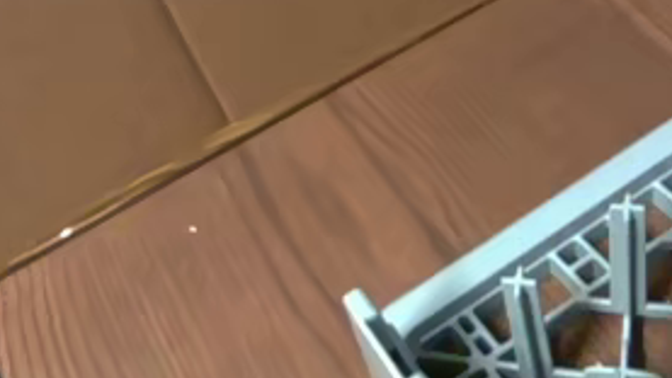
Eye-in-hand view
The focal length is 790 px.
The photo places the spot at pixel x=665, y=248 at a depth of 38 cm.
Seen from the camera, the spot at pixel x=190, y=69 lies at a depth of 48 cm.
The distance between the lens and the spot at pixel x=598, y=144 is 44 cm.
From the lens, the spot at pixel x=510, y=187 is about 44 cm away.
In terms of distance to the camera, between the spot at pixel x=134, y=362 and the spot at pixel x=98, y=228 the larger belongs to the spot at pixel x=98, y=228.
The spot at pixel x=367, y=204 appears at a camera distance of 46 cm.
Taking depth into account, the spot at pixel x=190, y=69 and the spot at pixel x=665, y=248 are 29 cm apart.
